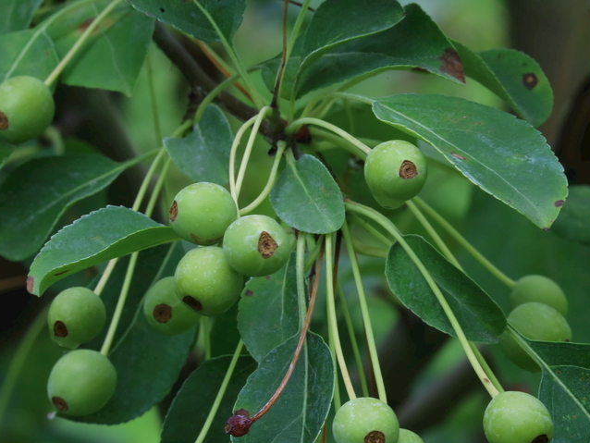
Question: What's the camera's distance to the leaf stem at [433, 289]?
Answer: It's 7.5 inches away.

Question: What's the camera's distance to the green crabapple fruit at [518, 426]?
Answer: It's 7.2 inches away.

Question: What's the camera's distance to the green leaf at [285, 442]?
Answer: It's 7.4 inches away.

